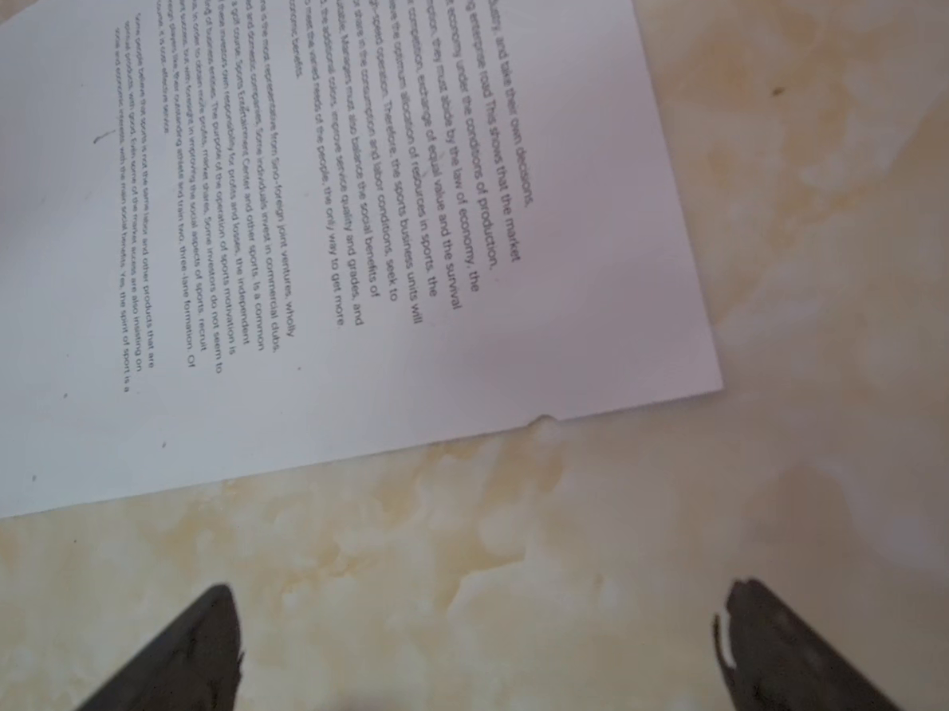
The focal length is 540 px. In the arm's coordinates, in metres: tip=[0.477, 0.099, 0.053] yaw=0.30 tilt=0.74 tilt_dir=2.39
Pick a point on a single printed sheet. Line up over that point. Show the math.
Single printed sheet: pixel (340, 176)
Going straight down, the gripper lands at: (540, 557)
Offset right in the image ≈ -0.061 m
Offset up in the image ≈ 0.100 m
Image right, in the arm's axes = (cos(yaw), sin(yaw)) = (cos(0.30), sin(0.30)) = (0.955, 0.296)
Image up, in the arm's axes = (-sin(yaw), cos(yaw)) = (-0.296, 0.955)
Move = offset right × image right + offset up × image up = -0.061 × (0.955, 0.296) + 0.100 × (-0.296, 0.955) = (-0.088, 0.077) m
Goal = tip + move = (0.477, 0.099) + (-0.088, 0.077) = (0.389, 0.176) m
Length of the move = √((-0.088)² + 0.077²) = 0.117 m
Lined up already (within 0.02 m)? 0.117 ≥ 0.02, so no
